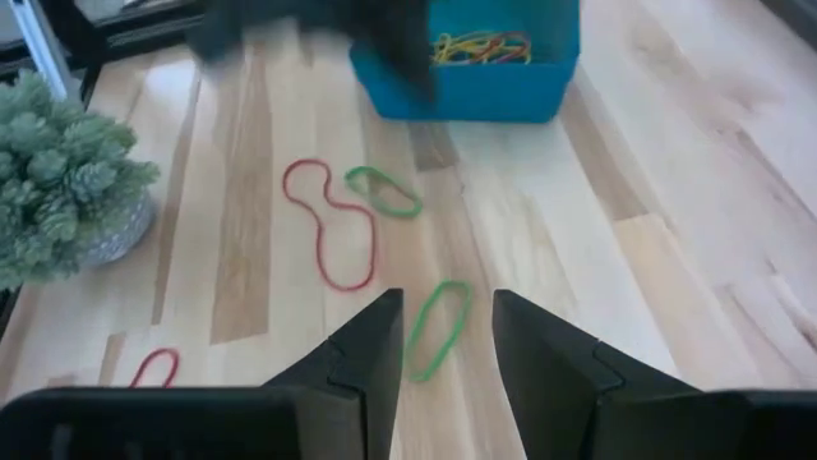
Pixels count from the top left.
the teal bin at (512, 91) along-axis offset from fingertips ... 25.5 cm
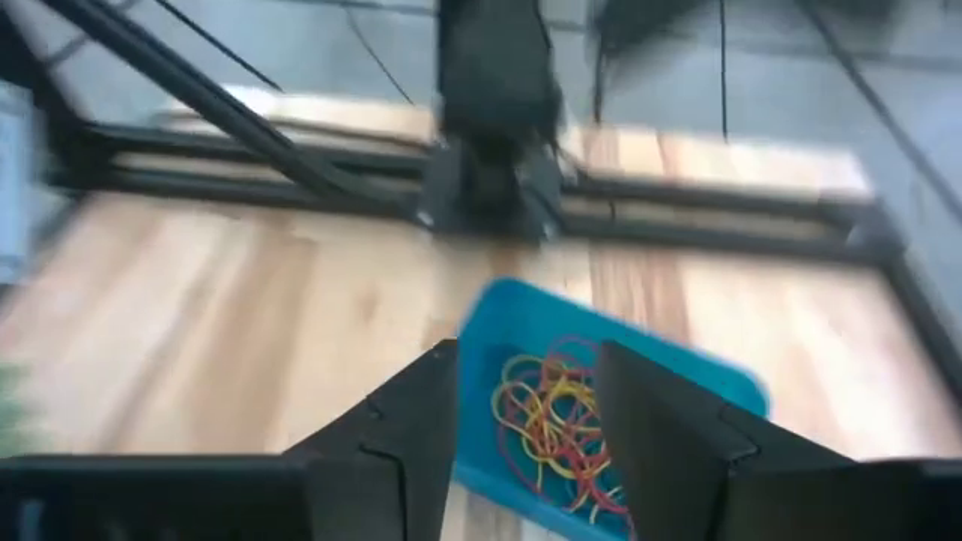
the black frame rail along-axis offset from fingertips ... 33.3 cm
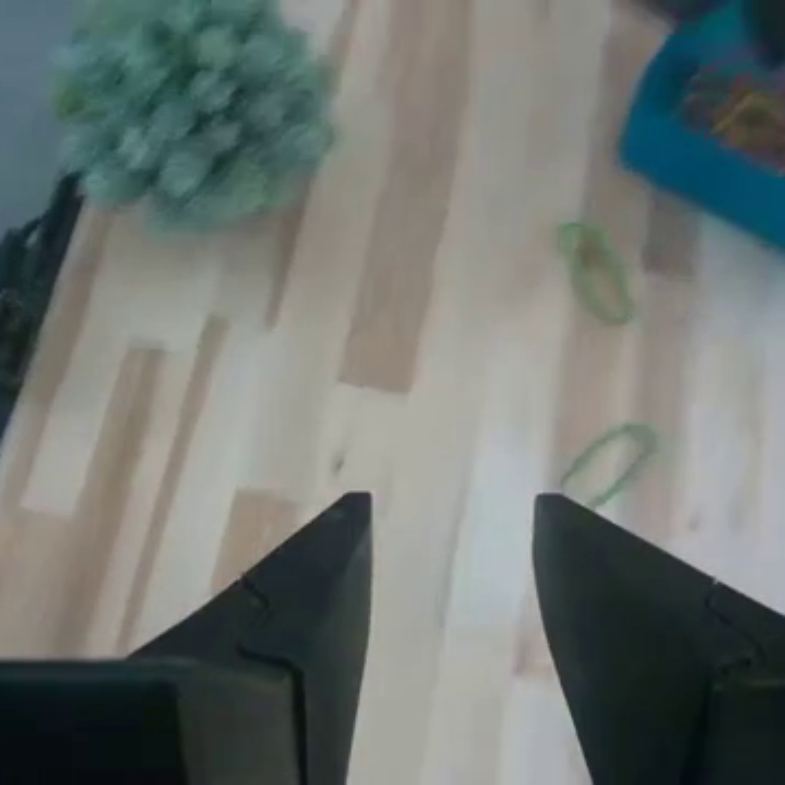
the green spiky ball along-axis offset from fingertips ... 27.1 cm
